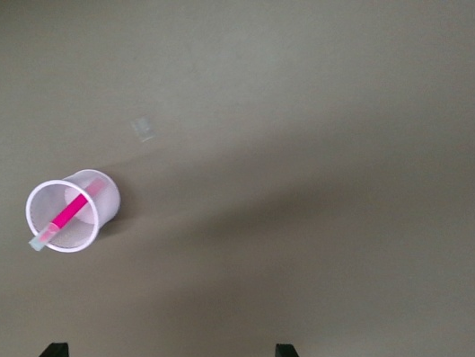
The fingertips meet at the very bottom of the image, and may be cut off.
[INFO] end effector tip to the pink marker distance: 0.316 m
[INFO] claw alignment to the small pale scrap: 0.062 m left, 0.161 m up
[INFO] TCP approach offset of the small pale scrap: 0.314 m
